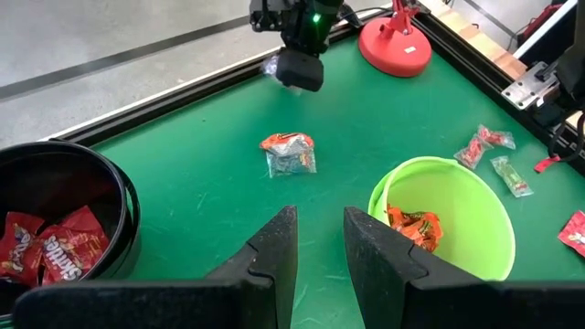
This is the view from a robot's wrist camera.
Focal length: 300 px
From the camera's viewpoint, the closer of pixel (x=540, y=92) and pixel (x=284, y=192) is pixel (x=284, y=192).
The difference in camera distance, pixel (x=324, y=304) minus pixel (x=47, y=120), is -93.0 cm.
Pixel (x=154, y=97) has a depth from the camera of 43.6 cm.
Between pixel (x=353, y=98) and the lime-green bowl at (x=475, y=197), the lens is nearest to the lime-green bowl at (x=475, y=197).
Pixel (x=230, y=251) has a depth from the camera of 36.1 cm.
